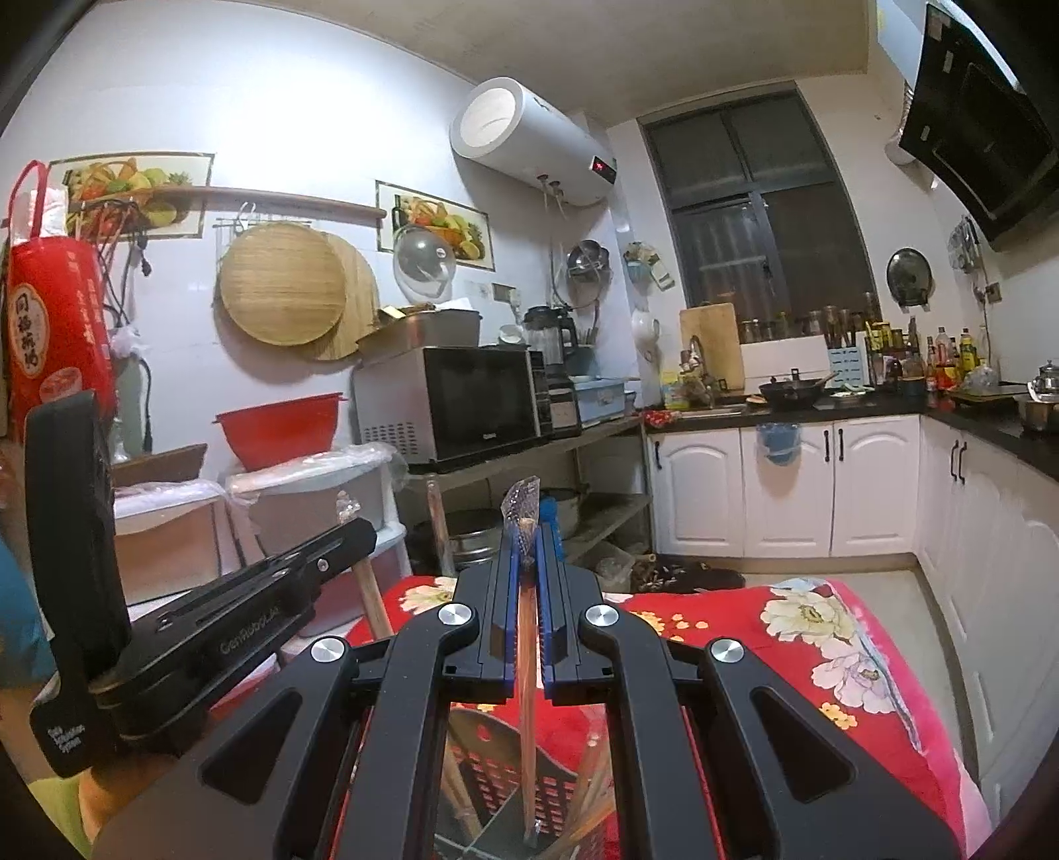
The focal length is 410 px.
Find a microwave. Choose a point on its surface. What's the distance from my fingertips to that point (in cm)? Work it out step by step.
Where the fingertips would meet: at (529, 547), depth ≈ 12.9 cm
Microwave: at (450, 407), depth ≈ 91.7 cm
Forward = object depth - fingertip depth = 91.7 - 12.9 = 78.8 cm
Right of the fingertips ≈ -17.4 cm
Down from the fingertips ≈ -9.9 cm
Distance = √(forward² + right² + down²) = √(78.8² + (-17.4)² + (-9.9)²) = 81.3 cm
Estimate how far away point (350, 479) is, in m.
0.704
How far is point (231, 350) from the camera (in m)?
0.805
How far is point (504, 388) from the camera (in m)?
1.079
